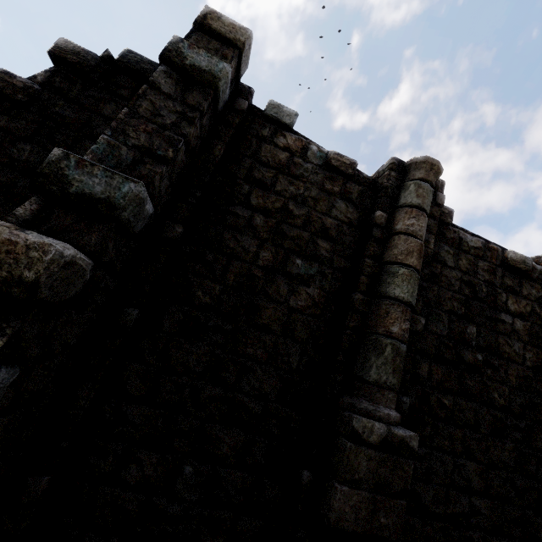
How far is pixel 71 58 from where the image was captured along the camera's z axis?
4.40 m

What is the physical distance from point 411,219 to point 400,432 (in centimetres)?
338

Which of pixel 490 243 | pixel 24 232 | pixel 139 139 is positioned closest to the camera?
pixel 24 232

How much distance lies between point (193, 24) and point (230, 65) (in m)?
0.78

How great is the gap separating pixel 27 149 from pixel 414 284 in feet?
20.7

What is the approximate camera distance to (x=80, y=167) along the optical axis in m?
2.59

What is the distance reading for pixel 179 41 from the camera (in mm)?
3672

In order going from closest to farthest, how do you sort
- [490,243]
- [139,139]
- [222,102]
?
1. [139,139]
2. [222,102]
3. [490,243]

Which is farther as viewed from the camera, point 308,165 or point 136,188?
point 308,165

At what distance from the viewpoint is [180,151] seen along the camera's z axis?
3.54 m

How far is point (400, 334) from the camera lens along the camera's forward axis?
4129 millimetres

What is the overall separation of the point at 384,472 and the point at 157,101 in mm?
5520

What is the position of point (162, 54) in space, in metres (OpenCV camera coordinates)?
(-1.43, -2.84, 3.56)

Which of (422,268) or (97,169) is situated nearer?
(97,169)

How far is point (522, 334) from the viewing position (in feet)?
18.1

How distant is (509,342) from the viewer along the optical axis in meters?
5.39

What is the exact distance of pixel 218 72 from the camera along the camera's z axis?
3.74 m

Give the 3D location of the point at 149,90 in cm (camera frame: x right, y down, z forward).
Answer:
(-155, -231, 346)

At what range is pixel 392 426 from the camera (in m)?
3.62

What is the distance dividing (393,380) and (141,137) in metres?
4.67

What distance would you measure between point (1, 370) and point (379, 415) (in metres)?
3.98

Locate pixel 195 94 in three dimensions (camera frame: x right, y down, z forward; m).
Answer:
(-1.03, -2.41, 3.69)

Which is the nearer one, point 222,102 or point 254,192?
point 222,102
